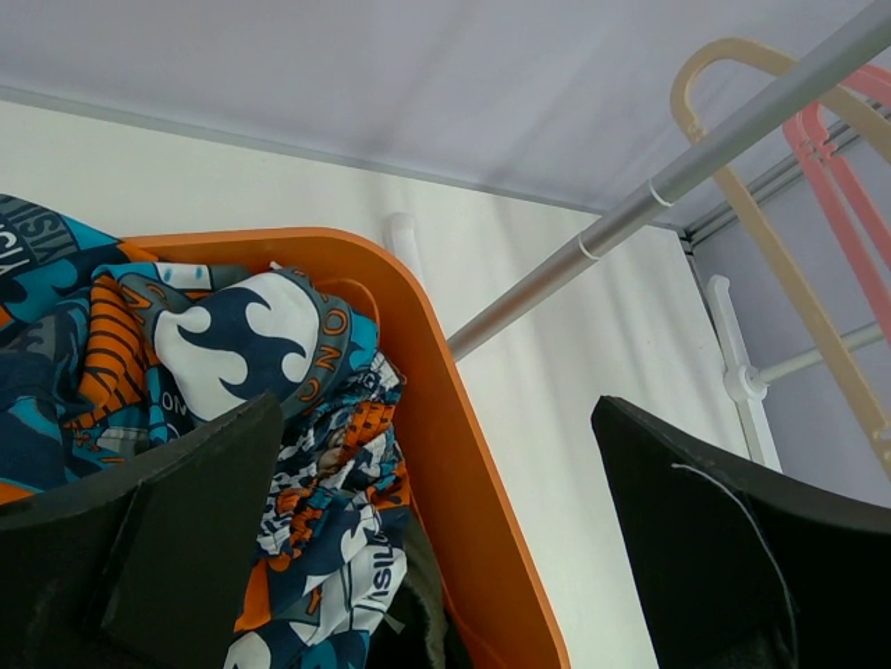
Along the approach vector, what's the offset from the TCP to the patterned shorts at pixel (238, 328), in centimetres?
Roughly 13.1 cm ahead of the tips.
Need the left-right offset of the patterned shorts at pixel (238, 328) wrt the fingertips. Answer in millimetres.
Approximately 123 mm left.
